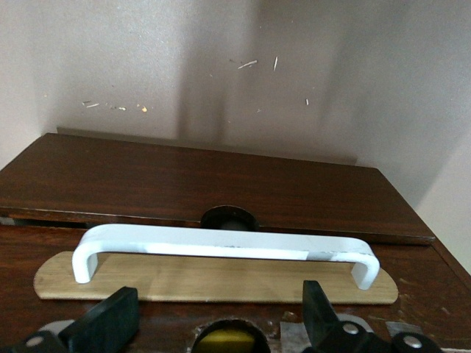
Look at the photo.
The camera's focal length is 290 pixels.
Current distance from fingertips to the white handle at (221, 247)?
roughly 0.036 metres

